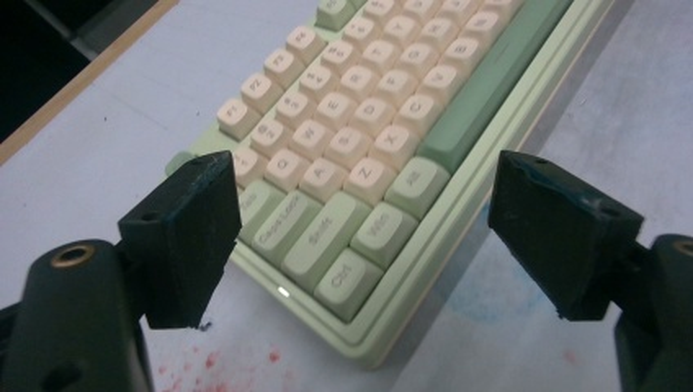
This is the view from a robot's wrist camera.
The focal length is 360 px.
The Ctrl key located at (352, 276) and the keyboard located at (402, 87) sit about 90 mm from each other.
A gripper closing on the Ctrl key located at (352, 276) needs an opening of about 17 mm.
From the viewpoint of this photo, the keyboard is 163 mm away.
